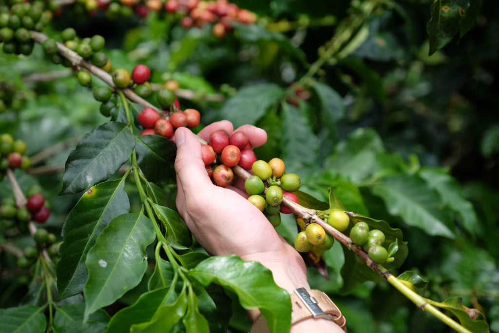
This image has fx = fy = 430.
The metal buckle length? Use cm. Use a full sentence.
The longest visible dimension of the metal buckle is 3.3 centimetres.
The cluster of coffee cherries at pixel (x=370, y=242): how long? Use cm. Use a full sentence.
Measured along its longest side, the cluster of coffee cherries at pixel (x=370, y=242) is about 3.4 centimetres.
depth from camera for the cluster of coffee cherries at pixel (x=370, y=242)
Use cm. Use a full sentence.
In this image, the depth of the cluster of coffee cherries at pixel (x=370, y=242) is roughly 29.5 centimetres.
